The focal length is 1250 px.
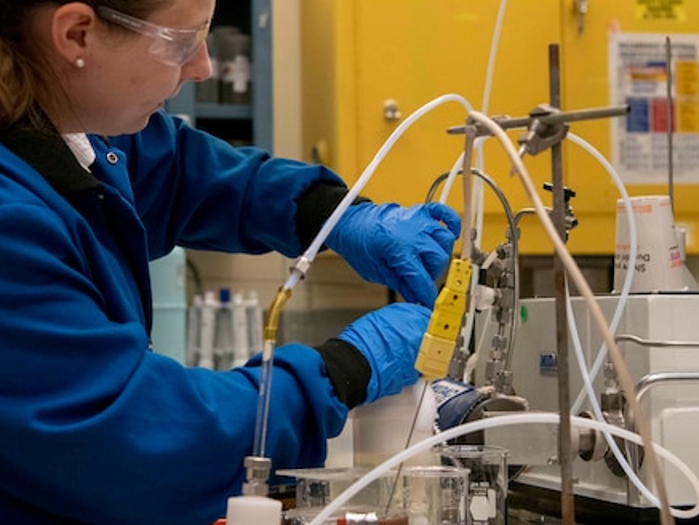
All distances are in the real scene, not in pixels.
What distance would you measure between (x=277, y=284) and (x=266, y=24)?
69cm

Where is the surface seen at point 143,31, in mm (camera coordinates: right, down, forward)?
(-200, -224, 1210)

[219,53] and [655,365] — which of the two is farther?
[219,53]

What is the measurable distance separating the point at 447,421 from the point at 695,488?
0.79ft

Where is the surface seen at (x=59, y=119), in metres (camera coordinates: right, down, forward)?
(-0.28, -0.14, 1.23)

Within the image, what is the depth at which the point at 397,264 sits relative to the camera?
1.47 metres

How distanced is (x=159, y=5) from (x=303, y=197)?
1.53ft

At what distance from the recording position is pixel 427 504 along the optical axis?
118cm

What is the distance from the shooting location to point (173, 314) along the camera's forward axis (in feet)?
9.73

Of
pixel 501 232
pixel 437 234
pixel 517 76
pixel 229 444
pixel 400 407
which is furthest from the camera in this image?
pixel 517 76

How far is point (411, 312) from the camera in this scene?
50.7 inches

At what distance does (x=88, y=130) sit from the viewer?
4.21 feet

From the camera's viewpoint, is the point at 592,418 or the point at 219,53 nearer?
the point at 592,418

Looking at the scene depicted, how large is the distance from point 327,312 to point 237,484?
2.28 metres

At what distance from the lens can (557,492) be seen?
136cm

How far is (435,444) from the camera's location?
1.09 metres

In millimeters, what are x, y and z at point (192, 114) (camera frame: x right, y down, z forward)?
(-374, -353, 2978)

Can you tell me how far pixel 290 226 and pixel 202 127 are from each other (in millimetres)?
1538

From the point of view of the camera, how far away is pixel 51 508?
101 centimetres

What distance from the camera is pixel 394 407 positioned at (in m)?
1.22

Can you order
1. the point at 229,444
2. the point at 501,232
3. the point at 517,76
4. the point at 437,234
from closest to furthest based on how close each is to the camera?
the point at 229,444
the point at 437,234
the point at 501,232
the point at 517,76

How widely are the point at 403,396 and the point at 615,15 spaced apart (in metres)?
2.12
